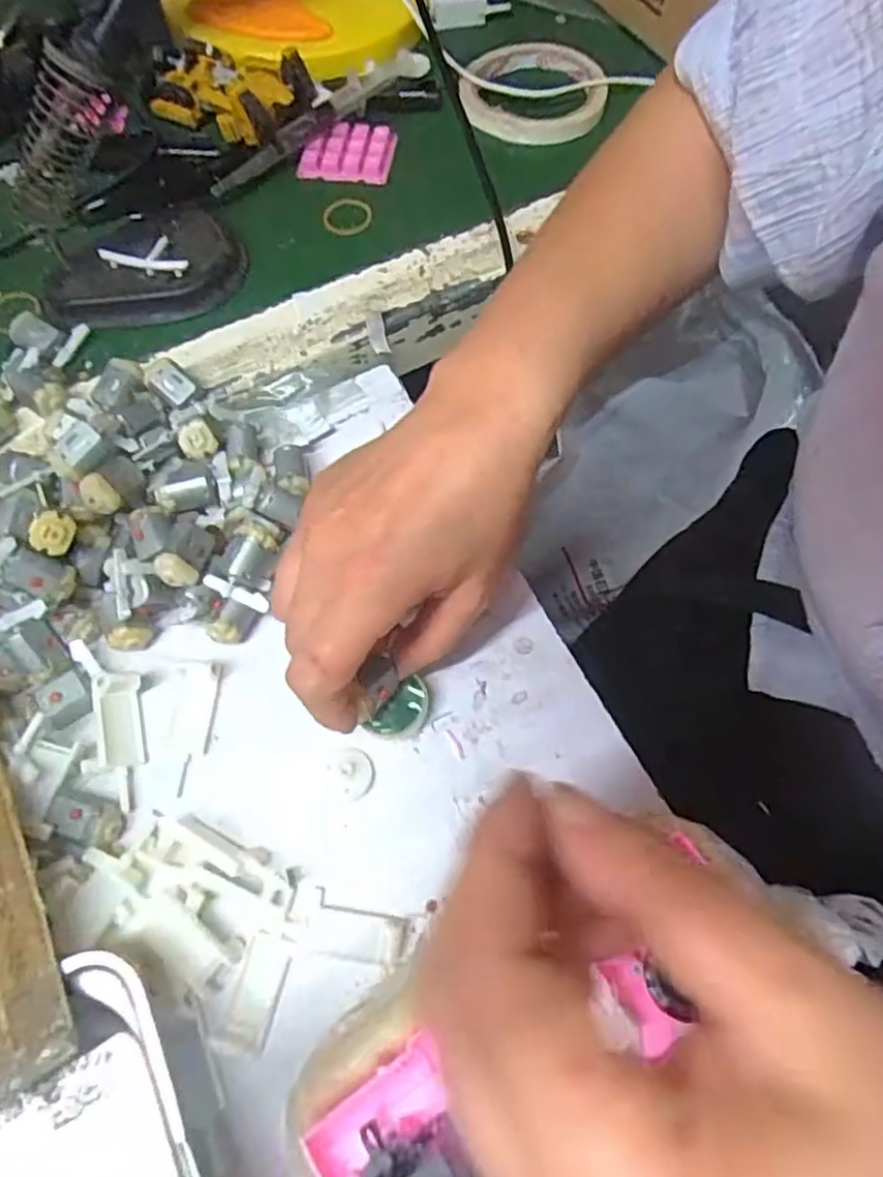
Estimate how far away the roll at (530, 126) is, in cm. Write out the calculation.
Opposite edges: (458, 88), (609, 89)
True size ≈ 10.5 cm
Size in the image = sqrt((609 - 458)^2 + (89 - 88)^2) = 151 px
Focal length ≈ 690 px
Depth = focal length * true size / size in the image = 690 * 10.5 / 151 = 48.0 cm
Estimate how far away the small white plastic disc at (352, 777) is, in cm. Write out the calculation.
Opposite edges: (339, 750), (363, 798)
True size ≈ 2.4 cm
Size in the image = sqrt((363 - 339)^2 + (798 - 750)^2) = 54 px
Depth = focal length * true size / size in the image = 690 * 2.4 / 54 = 30.7 cm
